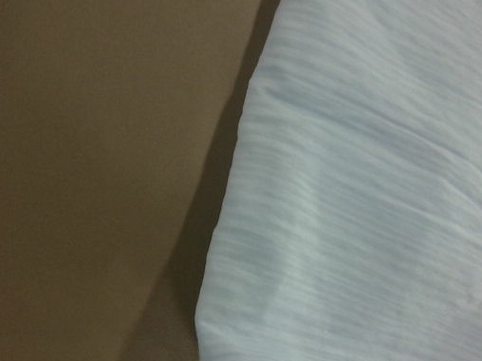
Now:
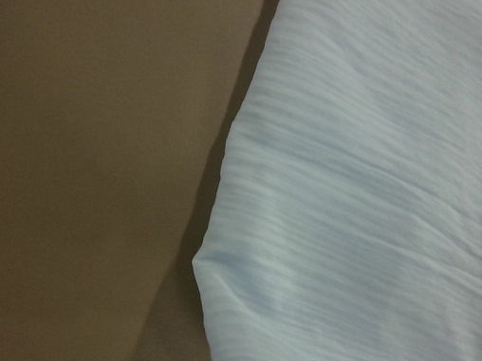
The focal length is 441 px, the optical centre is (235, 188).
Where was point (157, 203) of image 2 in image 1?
[170, 162]
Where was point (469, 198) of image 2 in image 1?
out of view
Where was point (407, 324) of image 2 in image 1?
[432, 293]
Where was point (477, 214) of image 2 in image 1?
out of view
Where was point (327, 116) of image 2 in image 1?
[351, 70]
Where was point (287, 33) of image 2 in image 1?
out of view
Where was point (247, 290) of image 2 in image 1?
[266, 254]
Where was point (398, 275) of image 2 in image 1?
[424, 241]
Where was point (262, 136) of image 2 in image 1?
[281, 91]
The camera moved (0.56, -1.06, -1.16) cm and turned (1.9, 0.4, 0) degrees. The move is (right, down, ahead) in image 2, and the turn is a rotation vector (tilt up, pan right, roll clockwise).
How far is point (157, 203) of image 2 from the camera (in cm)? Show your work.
In image 1: (170, 162)
Lens distortion: small
With the camera's turn undone = (170, 162) rotated by (-1.9, -0.4, 0) degrees = (167, 177)
Parallax in y = 177 - 203 = -26 px
Pixels from centre = 177 - 188 = -11 px
Depth = (focal length * move down - pixels from centre * move ahead) / parallax = (441 * (-1.06) - (-11) * (-1.16)) / (-26) = (-467.46 - 12.76) / (-26) = -480.22 / (-26) = 18.5 cm
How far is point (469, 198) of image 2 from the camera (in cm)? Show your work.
In image 1: out of view, so can't triangulate
Estimated depth ≈ 21.8 cm
